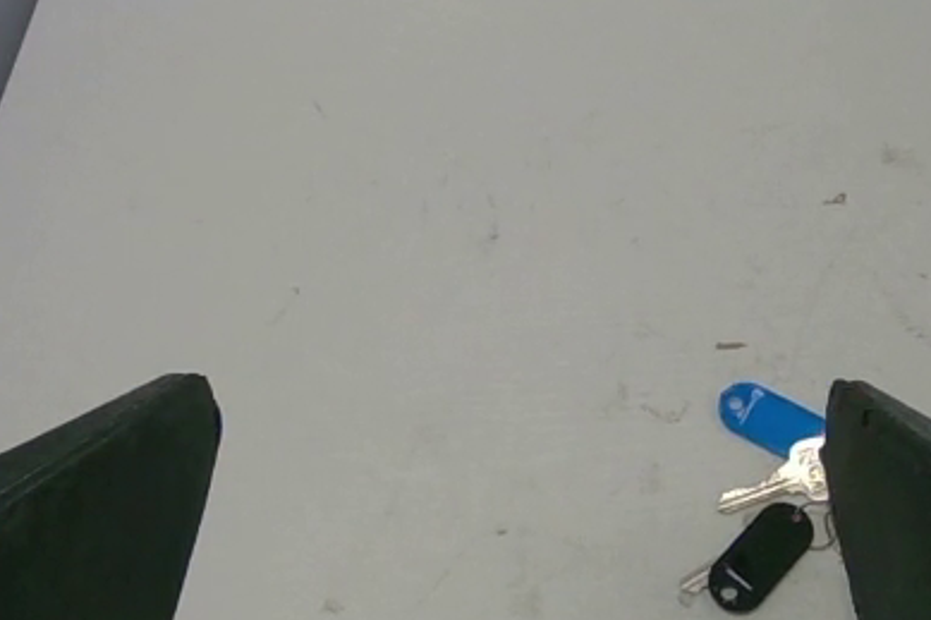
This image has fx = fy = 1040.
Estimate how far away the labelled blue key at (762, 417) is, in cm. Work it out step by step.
Actual size ≈ 3.6 cm
Opposite edges: (722, 397), (803, 438)
Apparent size = √((803 - 722)² + (438 - 397)²) = 91 px
Distance = focal length × actual size / apparent size = 1040 × 3.6 / 91 = 41.1 cm
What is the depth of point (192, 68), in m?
0.591
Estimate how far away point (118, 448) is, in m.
0.116
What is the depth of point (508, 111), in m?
0.540
